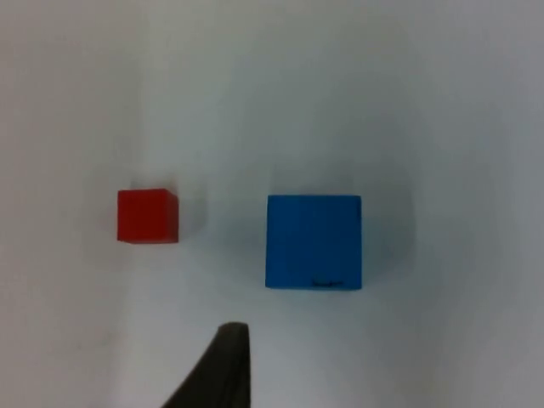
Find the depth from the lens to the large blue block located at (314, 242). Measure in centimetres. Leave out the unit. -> 26.8
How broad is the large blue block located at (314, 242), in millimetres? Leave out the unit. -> 49
